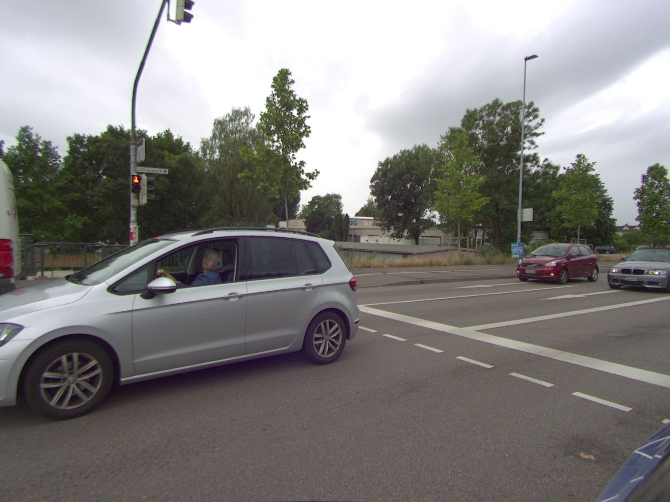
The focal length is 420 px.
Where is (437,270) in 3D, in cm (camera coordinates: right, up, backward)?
(451, -83, -1860)

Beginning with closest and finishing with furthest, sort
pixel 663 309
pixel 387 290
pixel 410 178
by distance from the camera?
pixel 663 309 → pixel 387 290 → pixel 410 178

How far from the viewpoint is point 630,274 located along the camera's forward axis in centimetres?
1374

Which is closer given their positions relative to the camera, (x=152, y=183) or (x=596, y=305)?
(x=596, y=305)

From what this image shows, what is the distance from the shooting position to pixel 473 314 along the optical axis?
8.66m

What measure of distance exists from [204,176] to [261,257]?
4232 cm

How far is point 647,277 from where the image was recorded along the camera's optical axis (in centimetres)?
1351

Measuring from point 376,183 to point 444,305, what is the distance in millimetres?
45345

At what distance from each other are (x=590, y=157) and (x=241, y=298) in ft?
114

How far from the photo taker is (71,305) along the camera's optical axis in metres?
3.40

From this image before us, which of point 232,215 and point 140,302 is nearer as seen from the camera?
point 140,302

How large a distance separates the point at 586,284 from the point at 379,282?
299 inches

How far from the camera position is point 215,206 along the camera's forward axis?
136 feet

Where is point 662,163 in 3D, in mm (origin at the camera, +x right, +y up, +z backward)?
(29433, 7618, -39068)

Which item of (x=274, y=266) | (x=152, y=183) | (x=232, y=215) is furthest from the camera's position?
(x=232, y=215)

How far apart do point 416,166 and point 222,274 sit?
47.2 metres

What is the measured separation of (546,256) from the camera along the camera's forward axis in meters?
16.2

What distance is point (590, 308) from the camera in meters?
9.81

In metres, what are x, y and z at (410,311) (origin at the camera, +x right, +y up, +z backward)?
(1.56, -1.23, -8.83)

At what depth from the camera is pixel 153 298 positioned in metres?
3.72

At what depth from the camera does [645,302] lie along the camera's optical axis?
35.5 feet

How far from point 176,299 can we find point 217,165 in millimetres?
41869

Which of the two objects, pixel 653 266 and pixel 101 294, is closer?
pixel 101 294
